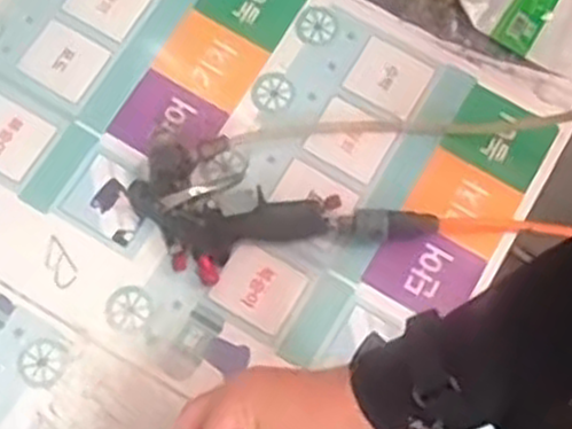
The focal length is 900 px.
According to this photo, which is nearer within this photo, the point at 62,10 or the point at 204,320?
the point at 204,320

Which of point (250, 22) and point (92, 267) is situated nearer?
point (92, 267)

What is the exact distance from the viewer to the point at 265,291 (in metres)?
0.757

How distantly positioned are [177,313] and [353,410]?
24.3 centimetres

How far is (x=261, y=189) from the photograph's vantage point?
0.784 m

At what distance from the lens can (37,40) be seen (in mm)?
813

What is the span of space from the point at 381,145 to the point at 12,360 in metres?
0.367

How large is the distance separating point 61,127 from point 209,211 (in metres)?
0.157

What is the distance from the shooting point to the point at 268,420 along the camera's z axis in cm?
56.1

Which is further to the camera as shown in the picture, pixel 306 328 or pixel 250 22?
pixel 250 22

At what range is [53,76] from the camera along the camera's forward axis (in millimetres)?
802

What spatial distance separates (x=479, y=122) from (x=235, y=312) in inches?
11.07

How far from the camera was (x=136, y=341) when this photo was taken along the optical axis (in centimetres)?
73.9

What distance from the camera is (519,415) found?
1.773 feet

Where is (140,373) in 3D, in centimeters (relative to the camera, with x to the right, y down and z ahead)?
(-11.9, 13.0, 73.1)

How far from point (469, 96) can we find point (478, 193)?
0.095 meters

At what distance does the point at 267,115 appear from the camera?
0.806 metres

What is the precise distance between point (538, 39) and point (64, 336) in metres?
0.507

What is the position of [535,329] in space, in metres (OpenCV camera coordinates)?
(0.143, 0.066, 0.521)

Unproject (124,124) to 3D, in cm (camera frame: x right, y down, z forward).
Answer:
(-14.5, -8.0, 79.9)

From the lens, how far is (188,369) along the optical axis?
0.734 m
